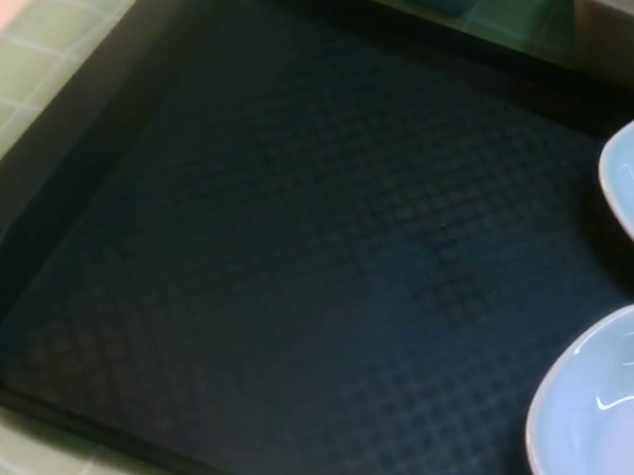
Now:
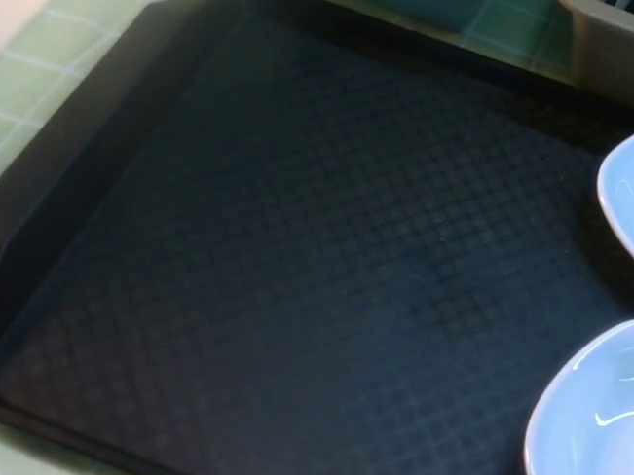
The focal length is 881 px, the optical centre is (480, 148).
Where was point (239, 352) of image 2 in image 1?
[240, 336]
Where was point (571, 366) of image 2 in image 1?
[572, 350]
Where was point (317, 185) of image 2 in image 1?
[317, 170]
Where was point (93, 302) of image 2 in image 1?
[93, 286]
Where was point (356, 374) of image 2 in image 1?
[358, 358]
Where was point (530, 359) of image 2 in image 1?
[531, 343]
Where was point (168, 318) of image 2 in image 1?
[169, 303]
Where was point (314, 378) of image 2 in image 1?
[315, 362]
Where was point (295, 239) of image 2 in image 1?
[296, 224]
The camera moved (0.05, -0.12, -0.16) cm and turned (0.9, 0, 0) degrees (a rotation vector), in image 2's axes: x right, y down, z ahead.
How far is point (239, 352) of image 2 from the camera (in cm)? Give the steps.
Same point in image 1: (240, 336)
Lens distortion: small
Corrected for the turn = (240, 336) rotated by (-0.9, 0, 0) degrees = (239, 351)
Shift in y = 351 - 352 = -1 px, too small to triangulate
Depth ≈ 41.6 cm
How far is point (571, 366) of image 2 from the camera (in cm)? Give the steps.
Same point in image 1: (572, 350)
Lens distortion: small
Corrected for the turn = (572, 350) rotated by (-0.9, 0, 0) degrees = (572, 365)
Shift in x = 572 - 571 = 1 px, too small to triangulate
Depth ≈ 40.6 cm
